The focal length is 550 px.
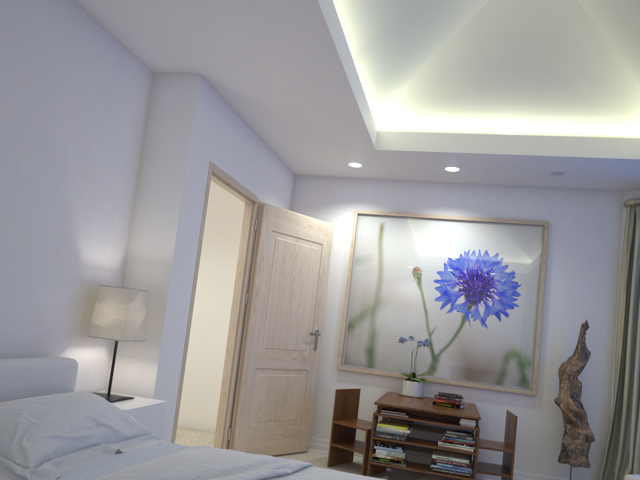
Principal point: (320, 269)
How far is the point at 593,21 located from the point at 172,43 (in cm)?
256

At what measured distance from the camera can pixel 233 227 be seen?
17.7 feet

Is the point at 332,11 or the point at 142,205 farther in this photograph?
the point at 142,205

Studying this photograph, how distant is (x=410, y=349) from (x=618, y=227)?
2007 mm

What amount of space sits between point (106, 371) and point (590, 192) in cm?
403

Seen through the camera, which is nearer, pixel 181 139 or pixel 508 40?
pixel 181 139

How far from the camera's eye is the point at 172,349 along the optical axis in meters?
3.26

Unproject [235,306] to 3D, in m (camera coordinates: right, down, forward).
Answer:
(-0.66, 0.29, 4.29)

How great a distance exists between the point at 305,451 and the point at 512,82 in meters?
3.39

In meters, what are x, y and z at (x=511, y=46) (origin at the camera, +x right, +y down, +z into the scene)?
(1.27, -1.48, 3.68)

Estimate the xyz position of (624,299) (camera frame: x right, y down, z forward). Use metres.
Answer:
(2.43, 0.24, 4.41)

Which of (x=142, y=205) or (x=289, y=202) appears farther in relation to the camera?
(x=289, y=202)

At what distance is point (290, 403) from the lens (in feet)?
15.2

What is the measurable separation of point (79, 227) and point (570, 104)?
333 centimetres

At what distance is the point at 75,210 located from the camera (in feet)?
9.10

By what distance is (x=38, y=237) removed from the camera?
2.55 metres

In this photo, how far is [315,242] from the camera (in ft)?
15.9

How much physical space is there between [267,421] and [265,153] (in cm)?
216

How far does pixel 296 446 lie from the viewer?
15.4 feet

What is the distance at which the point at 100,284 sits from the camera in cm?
303

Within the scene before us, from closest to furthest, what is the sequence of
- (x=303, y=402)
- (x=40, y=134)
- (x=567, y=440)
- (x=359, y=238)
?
1. (x=40, y=134)
2. (x=567, y=440)
3. (x=303, y=402)
4. (x=359, y=238)

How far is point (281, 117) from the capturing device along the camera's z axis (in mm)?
3849

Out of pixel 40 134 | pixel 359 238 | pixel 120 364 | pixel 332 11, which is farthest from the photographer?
pixel 359 238
